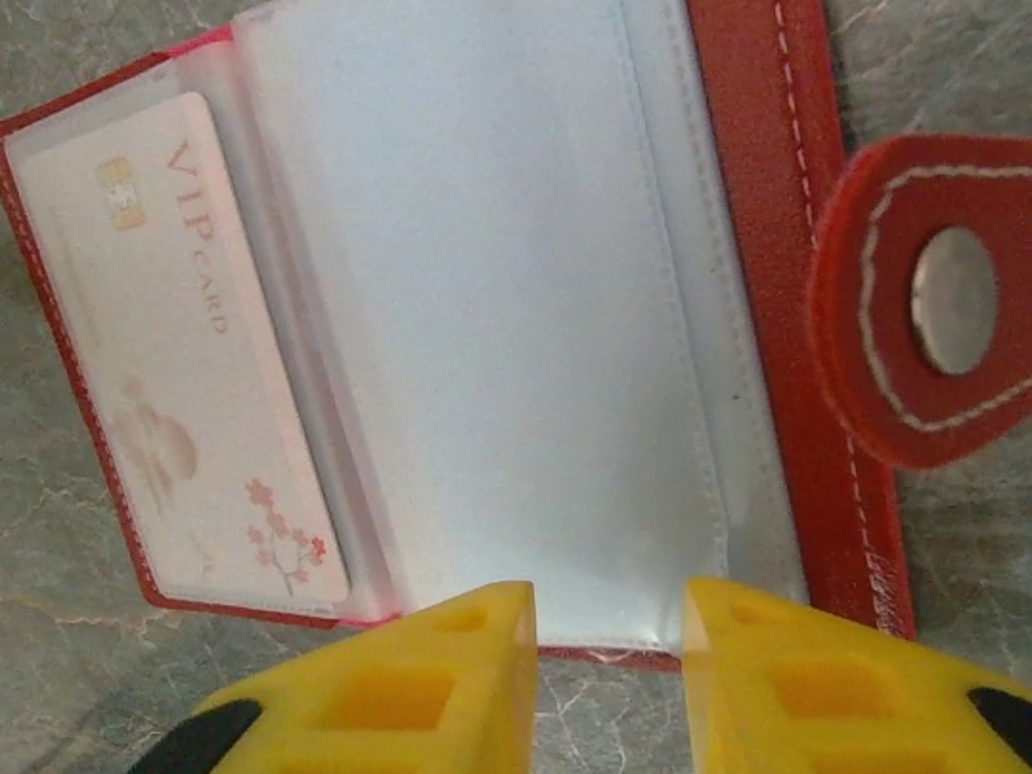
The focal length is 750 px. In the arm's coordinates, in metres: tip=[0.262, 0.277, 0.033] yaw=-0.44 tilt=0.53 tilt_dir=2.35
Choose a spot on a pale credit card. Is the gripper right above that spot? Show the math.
Pale credit card: pixel (129, 202)
Where the gripper would land: (650, 560)
Offset right in the image: about -0.099 m
Offset up in the image: about 0.045 m
Image right, in the arm's axes = (cos(yaw), sin(yaw)) = (cos(-0.44), sin(-0.44)) = (0.905, -0.426)
Image up, in the arm's axes = (-sin(yaw), cos(yaw)) = (0.426, 0.905)
Move = offset right * image right + offset up * image up = -0.099 * (0.905, -0.426) + 0.045 * (0.426, 0.905) = (-0.070, 0.083) m
Goal = tip + move = (0.262, 0.277) + (-0.070, 0.083) = (0.192, 0.360) m
Length of the move = sqrt((-0.070)^2 + 0.083^2) = 0.109 m
Lined up (within 0.02 m)? 0.109 >= 0.02, so no
